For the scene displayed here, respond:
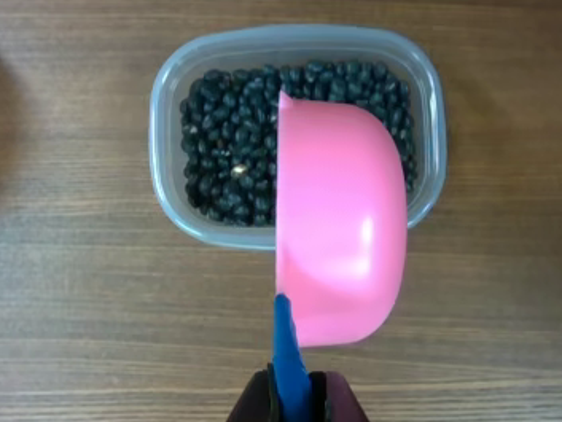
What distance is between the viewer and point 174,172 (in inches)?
11.55

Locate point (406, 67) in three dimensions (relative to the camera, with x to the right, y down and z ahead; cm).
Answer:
(7.2, -8.1, 28.9)

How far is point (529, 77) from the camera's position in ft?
1.152

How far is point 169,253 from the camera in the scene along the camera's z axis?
35.4 cm

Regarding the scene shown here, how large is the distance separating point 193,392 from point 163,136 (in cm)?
17.8

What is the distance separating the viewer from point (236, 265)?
13.93 inches

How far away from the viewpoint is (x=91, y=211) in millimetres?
356

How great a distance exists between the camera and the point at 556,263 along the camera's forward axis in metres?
0.349

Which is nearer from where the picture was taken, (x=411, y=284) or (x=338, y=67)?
(x=338, y=67)

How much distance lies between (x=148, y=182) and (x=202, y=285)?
7.9cm

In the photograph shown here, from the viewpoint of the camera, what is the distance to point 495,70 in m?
0.352

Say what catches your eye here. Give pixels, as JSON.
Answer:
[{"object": "pink scoop", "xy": [341, 225]}, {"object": "clear plastic tub", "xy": [429, 99]}]

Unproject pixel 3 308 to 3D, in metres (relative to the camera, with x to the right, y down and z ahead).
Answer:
(-0.188, 0.066, 0.356)

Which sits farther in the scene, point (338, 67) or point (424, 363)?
point (424, 363)

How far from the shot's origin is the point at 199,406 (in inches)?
13.87

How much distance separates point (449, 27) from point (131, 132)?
232mm

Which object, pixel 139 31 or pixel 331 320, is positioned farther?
pixel 139 31

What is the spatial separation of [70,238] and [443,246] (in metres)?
0.254
